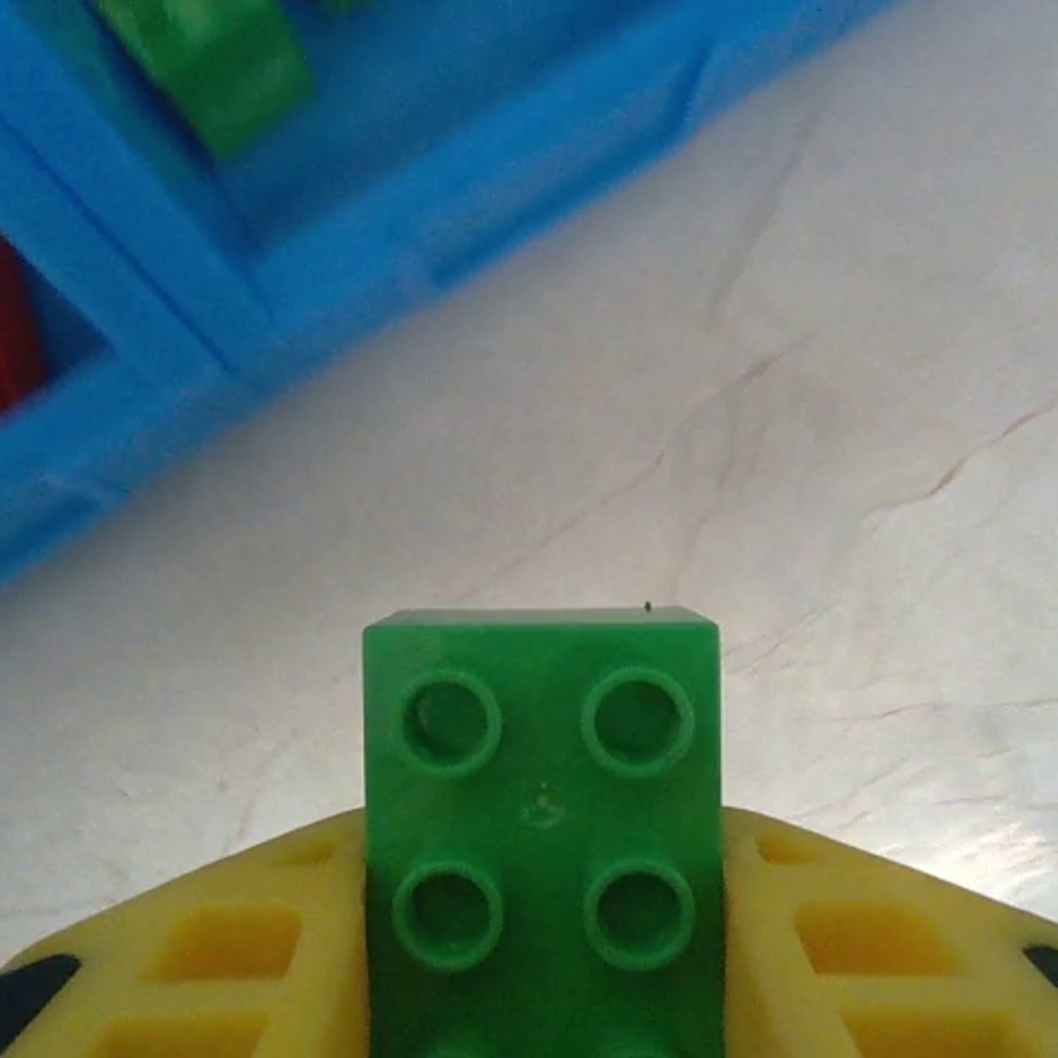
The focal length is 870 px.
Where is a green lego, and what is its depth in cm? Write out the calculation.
Location: (543, 759)
Endpoints: (365, 836), (718, 832)
Span in the image = √((718 - 365)² + (836 - 832)²) = 353 px
Physical span ≈ 3.1 cm
Depth = focal length × physical span / span in the image = 870 × 3.1 / 353 = 7.6 cm
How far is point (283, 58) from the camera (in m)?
0.20
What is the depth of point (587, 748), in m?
0.08
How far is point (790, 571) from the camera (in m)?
0.22
